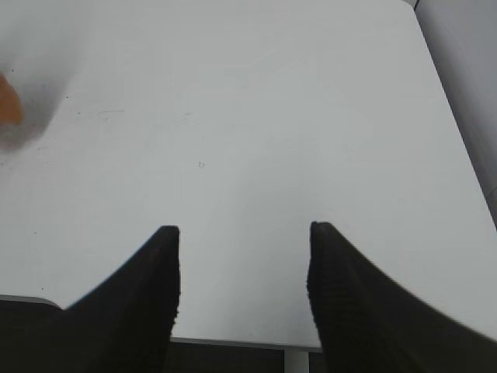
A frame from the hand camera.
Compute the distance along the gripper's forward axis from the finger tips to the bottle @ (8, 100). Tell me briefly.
About 30.2cm, forward only.
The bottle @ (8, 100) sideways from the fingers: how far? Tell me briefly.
Around 24.2cm to the left.
